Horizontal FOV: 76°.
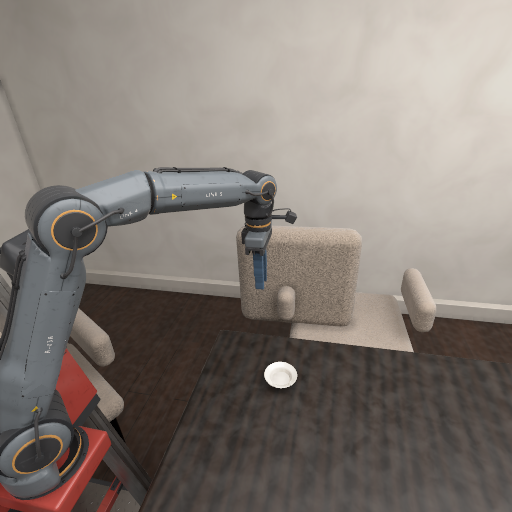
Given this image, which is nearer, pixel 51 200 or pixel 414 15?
pixel 51 200

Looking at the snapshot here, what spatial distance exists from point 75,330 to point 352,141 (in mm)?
1808

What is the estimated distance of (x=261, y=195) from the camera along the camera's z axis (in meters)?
0.77

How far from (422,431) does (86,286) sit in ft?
9.24

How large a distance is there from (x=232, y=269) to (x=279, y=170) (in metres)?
0.90

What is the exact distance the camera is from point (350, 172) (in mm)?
2123

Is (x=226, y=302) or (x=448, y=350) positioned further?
(x=226, y=302)

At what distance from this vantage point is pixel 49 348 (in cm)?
56.2

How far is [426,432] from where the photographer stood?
0.85 metres

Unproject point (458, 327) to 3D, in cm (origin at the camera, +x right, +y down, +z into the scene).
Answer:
(138.9, 49.0, 226.1)

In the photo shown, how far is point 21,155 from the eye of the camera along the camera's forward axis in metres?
2.52

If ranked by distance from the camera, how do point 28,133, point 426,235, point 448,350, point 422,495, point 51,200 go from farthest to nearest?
point 28,133, point 426,235, point 448,350, point 422,495, point 51,200

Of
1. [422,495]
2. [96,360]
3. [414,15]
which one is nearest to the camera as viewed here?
[422,495]

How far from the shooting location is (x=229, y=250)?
2602 millimetres

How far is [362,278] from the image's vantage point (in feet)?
8.11

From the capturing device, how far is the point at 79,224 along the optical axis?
519 mm

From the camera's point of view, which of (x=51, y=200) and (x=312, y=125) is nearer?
(x=51, y=200)

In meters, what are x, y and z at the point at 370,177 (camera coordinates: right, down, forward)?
(0.734, -0.503, 2.112)

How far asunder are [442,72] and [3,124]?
2.88 m

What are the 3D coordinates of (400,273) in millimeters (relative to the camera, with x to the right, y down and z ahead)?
(1047, 127, 2388)

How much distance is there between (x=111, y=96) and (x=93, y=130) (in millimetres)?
296

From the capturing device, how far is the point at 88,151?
2.45 meters

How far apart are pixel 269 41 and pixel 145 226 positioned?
158.8 centimetres
